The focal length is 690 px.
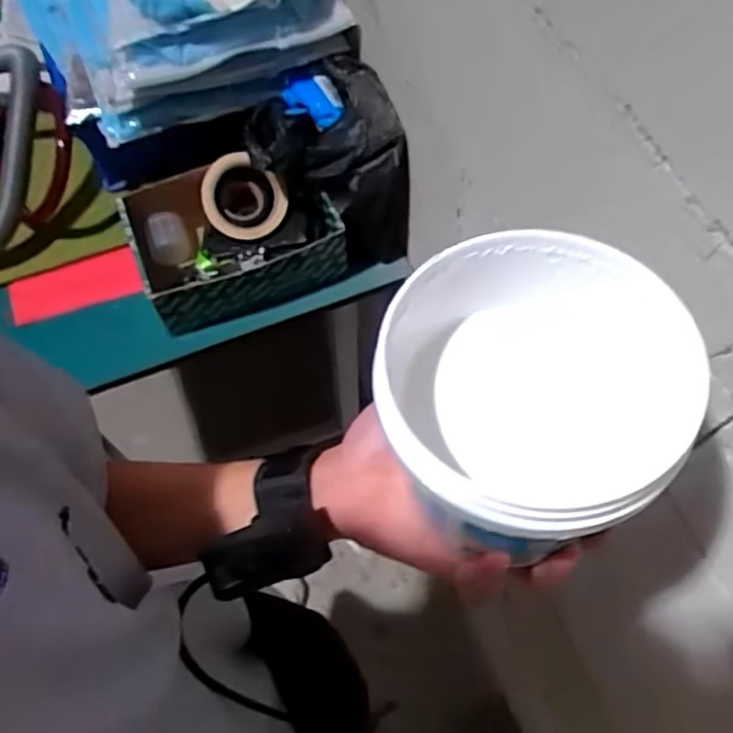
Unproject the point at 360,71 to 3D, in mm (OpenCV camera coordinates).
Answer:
(-7, -343, 798)

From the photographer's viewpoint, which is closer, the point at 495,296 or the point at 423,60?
the point at 495,296

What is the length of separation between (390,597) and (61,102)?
1081mm

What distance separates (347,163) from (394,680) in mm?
1023

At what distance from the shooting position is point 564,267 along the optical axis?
0.31 meters

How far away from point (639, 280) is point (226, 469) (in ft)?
0.85

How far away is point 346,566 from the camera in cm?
147.2

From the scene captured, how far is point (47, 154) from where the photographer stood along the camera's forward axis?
1013mm

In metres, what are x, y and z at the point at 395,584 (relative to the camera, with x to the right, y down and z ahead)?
(0.060, 0.455, 1.431)

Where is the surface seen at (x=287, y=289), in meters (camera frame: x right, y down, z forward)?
(-0.102, -0.100, 0.886)

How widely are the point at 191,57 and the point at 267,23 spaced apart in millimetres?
94

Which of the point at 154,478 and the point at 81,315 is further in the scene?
the point at 81,315

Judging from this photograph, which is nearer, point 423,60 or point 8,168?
point 423,60

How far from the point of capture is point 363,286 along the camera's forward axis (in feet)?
3.02

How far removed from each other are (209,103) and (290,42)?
120 millimetres

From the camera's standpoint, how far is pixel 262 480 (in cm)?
39.9

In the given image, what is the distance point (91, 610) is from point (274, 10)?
687 mm

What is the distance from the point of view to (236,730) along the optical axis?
419 millimetres

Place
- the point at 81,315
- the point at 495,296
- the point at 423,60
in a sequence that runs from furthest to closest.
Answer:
the point at 81,315
the point at 423,60
the point at 495,296

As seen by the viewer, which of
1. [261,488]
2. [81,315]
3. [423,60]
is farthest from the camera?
[81,315]

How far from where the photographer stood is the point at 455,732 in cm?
129.2

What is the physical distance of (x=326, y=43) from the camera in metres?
0.80

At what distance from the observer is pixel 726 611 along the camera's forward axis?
18.88 inches
